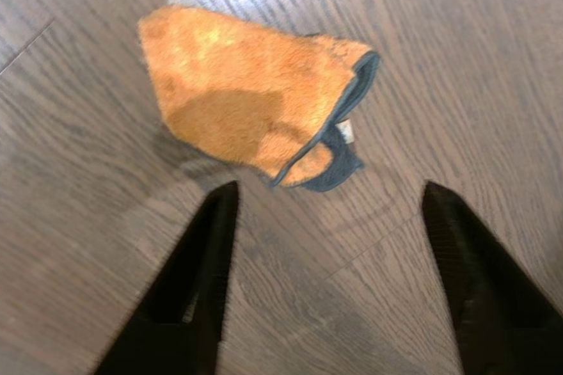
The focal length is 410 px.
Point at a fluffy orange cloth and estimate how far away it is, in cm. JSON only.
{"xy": [251, 80], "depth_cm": 24.6}
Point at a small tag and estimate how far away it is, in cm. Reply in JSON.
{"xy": [348, 134], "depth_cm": 32.2}
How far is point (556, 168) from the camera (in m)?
0.39
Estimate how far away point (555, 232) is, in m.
0.43
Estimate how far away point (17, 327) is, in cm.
34.9
